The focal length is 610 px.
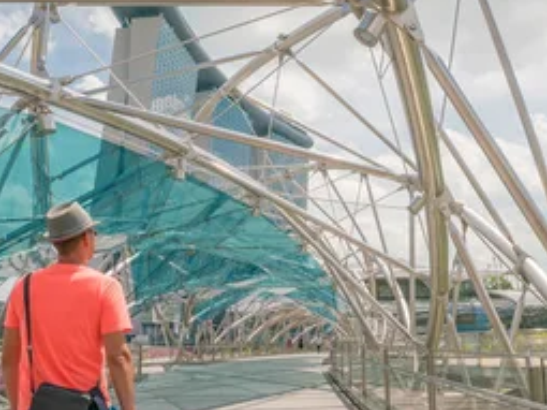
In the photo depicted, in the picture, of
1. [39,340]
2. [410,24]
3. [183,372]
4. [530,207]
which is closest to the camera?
[39,340]

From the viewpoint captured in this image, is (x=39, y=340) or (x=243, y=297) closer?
(x=39, y=340)

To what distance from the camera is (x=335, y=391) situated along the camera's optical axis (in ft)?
62.4

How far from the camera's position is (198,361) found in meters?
46.2

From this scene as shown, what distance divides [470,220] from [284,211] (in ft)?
23.3

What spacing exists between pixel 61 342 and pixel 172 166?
11586 mm

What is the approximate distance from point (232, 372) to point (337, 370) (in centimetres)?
1052

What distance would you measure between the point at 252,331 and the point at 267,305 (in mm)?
8005

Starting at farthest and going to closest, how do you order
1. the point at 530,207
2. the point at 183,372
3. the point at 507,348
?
1. the point at 183,372
2. the point at 507,348
3. the point at 530,207

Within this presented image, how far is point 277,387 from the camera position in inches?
831

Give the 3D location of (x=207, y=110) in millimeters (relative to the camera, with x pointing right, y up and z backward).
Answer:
(-1874, 2788, -18151)

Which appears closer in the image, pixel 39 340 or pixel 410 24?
pixel 39 340

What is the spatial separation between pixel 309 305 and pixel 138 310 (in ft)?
78.2

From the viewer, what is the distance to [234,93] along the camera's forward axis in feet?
62.9

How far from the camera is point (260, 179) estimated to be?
24.1 m

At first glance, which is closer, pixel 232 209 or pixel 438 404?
pixel 438 404

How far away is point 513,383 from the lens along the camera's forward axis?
267 inches

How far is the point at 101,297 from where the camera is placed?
329 centimetres

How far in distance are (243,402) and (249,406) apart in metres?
1.10

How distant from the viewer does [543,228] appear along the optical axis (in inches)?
337

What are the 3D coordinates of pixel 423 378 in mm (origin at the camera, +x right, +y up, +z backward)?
(1970, -2246, -7766)

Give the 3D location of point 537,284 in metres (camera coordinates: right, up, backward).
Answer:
(4.84, -1.44, -10.73)

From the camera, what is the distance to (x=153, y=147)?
1543 cm
